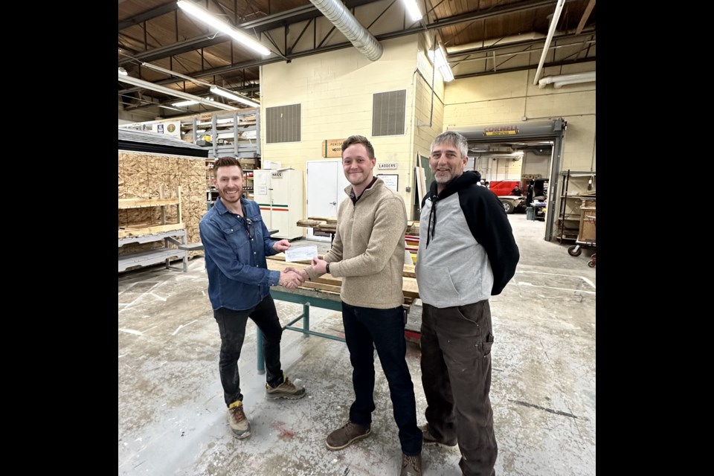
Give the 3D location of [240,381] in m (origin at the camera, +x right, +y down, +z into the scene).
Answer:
(-1.02, 1.26, 2.80)

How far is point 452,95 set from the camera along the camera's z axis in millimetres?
10477

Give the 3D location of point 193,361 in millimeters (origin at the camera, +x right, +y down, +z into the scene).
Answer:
(-1584, 1189, 3096)

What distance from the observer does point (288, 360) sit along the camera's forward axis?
10.3ft

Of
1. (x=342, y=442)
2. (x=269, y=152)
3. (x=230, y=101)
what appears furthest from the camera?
(x=230, y=101)

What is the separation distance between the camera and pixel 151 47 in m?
9.91

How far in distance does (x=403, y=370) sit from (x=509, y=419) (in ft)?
3.81

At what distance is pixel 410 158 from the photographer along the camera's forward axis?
791cm

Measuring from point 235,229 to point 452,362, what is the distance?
1.53 m

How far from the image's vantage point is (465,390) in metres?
1.67

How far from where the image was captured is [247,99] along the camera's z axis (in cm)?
1109

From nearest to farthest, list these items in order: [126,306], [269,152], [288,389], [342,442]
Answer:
[342,442], [288,389], [126,306], [269,152]

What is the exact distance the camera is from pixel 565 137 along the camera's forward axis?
9312 mm

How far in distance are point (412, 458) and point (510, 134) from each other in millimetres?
9372

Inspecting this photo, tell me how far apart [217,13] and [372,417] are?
30.8 ft

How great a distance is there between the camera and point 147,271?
6211mm

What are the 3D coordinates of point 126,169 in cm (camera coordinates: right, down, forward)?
(-417, -123, 579)

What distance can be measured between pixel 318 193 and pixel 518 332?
21.3 feet

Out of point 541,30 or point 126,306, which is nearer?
point 126,306

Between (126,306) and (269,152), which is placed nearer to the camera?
(126,306)

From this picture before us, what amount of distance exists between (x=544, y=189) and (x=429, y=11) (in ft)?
44.1

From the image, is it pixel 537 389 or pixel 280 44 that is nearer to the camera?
pixel 537 389

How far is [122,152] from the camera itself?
18.6 ft
